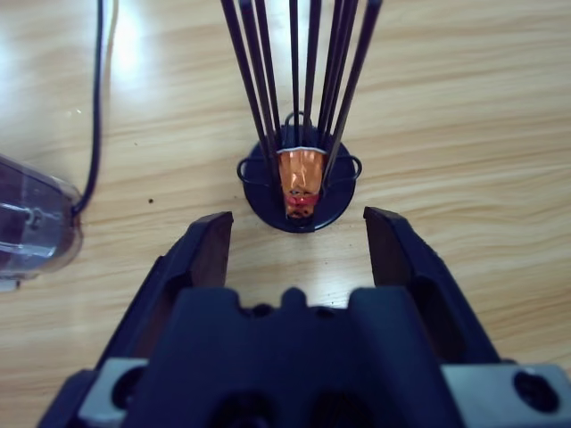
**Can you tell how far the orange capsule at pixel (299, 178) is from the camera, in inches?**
6.3 inches

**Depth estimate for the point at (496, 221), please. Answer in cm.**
25.7 centimeters

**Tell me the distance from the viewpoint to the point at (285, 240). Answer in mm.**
255 millimeters

